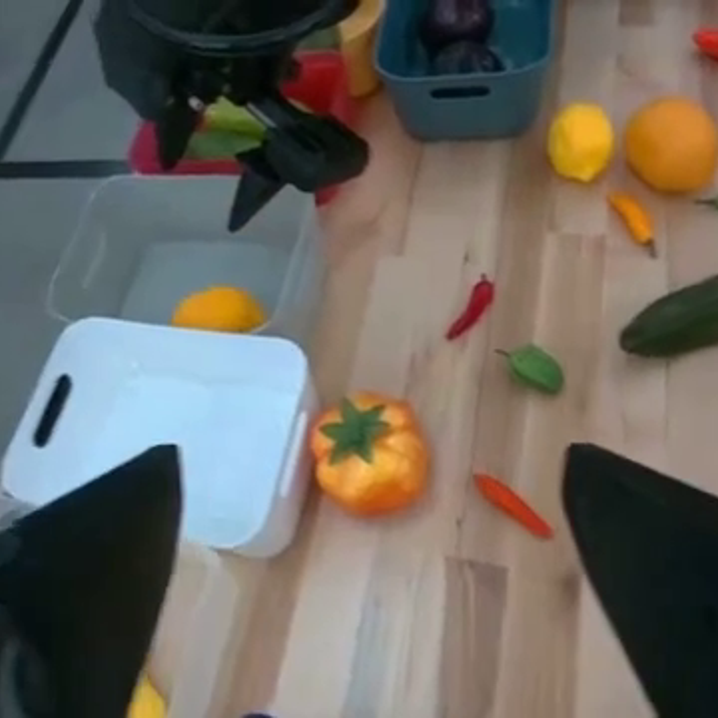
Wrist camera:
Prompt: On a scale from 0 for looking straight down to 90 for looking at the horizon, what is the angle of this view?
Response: approx. 29°

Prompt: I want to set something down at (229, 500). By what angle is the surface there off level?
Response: approx. 0°

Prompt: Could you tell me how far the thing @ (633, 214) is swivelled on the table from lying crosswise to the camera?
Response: approx. 70°

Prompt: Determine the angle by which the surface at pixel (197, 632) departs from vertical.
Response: approx. 88°

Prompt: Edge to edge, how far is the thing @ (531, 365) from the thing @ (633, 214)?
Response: approx. 12cm

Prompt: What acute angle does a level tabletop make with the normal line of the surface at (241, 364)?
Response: approx. 4°

